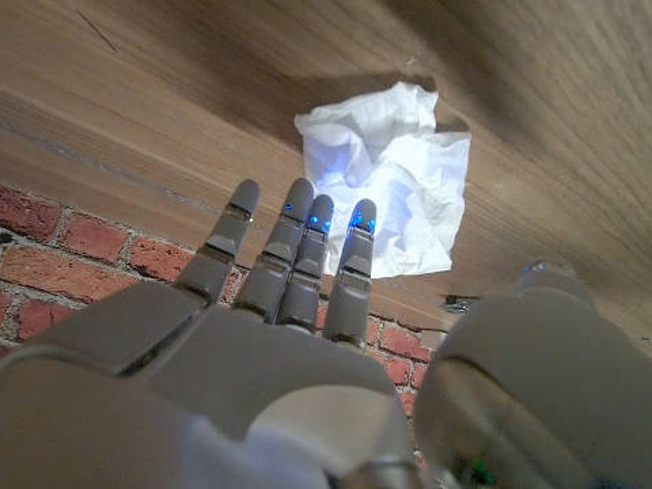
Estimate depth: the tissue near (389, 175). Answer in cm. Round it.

15 cm

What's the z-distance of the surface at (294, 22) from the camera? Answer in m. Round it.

0.12 m

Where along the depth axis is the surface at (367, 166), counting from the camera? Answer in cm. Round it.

14 cm

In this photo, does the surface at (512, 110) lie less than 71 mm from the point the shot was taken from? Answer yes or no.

no

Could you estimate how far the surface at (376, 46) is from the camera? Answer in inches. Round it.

5 in

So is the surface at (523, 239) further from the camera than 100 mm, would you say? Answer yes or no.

yes

